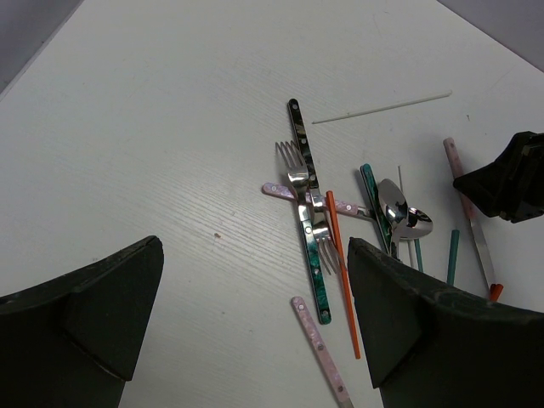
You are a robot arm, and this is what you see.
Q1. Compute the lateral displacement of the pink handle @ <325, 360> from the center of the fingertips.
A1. Right: 6.9 centimetres

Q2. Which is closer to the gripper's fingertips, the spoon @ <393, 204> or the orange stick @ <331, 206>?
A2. The orange stick

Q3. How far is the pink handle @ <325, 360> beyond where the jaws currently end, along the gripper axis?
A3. 1.5 centimetres

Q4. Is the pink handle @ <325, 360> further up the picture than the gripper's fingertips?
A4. No

